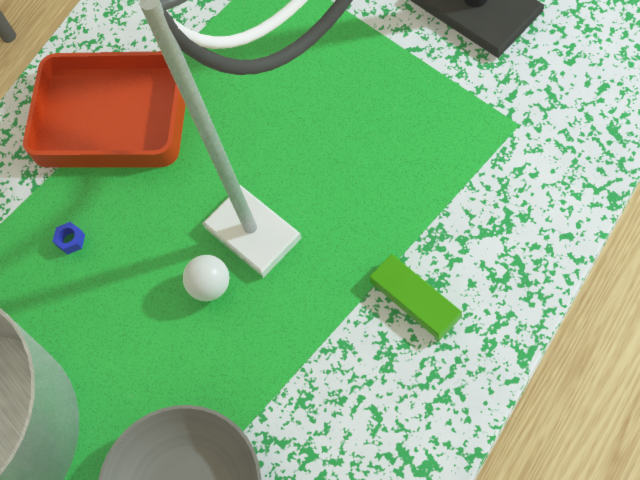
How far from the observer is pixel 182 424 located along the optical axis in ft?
2.963

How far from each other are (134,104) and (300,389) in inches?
13.89

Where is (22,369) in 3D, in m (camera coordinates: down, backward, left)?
(0.120, -0.958, 0.276)

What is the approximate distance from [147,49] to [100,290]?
10.81 inches

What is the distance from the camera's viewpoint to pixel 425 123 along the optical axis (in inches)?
39.94

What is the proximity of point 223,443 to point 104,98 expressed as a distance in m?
0.393

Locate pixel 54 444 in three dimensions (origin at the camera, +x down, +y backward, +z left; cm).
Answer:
(17.3, -87.5, 22.5)

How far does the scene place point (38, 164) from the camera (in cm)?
104.8

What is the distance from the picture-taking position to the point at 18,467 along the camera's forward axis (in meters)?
0.824

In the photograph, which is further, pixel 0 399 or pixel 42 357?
pixel 0 399

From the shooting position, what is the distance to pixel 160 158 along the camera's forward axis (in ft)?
3.333

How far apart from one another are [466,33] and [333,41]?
13.6 centimetres

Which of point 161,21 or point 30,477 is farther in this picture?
point 30,477

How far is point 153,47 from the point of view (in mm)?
1095

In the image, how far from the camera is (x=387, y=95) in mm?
1033

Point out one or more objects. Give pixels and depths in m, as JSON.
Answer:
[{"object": "tray", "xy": [104, 111], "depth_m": 1.064}, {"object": "block", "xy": [415, 297], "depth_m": 0.924}]

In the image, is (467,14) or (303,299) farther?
(467,14)

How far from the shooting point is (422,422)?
89.7 centimetres
